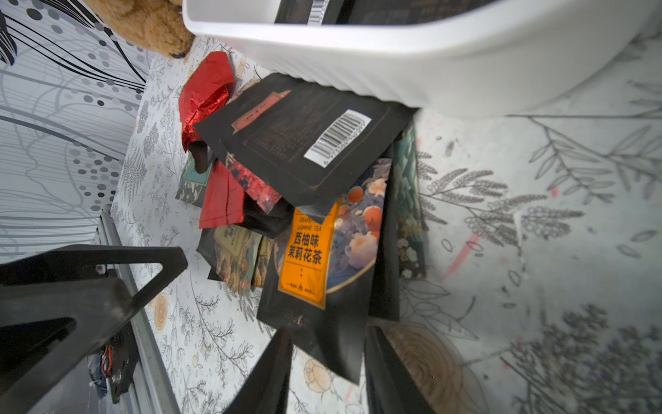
> 50 centimetres forward along the gripper axis — would that still leave it short of the brown plush toy?
No
> Is the brown plush toy positioned to the left or right of the gripper in this frame?
left
